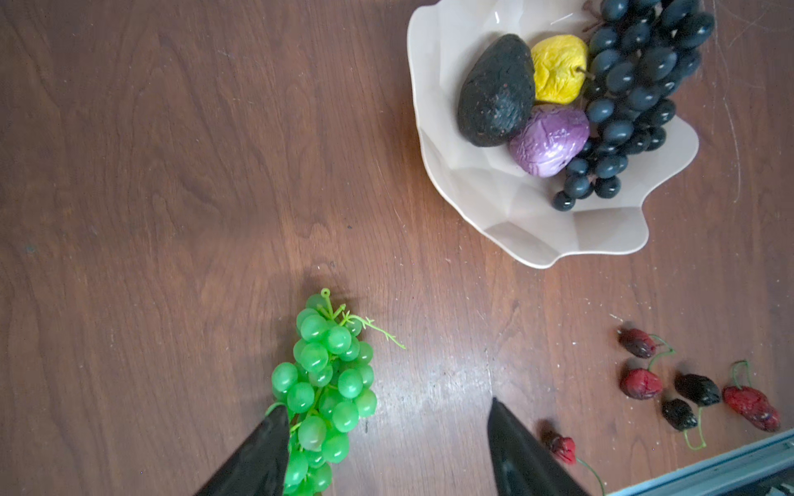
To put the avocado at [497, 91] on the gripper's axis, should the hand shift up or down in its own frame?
For pointing at the avocado at [497, 91], the required vertical shift in gripper coordinates is up.
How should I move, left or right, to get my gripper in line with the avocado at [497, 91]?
For the avocado at [497, 91], it's right.
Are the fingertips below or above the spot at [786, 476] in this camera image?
The fingertips appear above the spot at [786, 476] in the camera image.
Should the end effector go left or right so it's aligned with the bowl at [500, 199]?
Right, that's it.
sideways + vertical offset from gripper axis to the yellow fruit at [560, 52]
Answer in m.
It's 0.143 m to the right and 0.125 m up in the gripper's frame.
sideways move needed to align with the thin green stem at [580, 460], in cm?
Probably 20.3 cm to the right.
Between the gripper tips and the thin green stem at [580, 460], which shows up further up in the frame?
In the frame, the gripper tips appear further up.
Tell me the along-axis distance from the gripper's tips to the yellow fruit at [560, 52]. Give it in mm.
That'd be 210 mm.
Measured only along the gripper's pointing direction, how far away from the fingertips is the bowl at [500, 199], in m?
Estimated 0.189 m.
